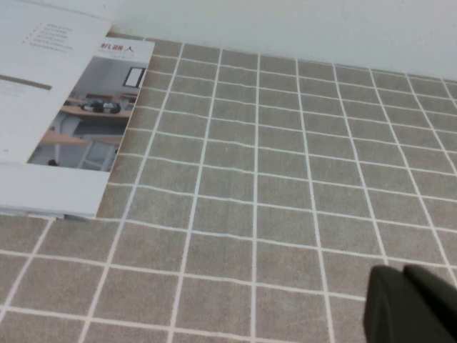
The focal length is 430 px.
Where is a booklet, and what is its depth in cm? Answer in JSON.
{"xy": [62, 179], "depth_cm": 33.5}
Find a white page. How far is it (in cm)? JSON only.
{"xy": [51, 43], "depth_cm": 47.1}
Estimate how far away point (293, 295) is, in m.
0.297
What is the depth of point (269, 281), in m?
0.302
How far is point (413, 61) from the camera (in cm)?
58.7
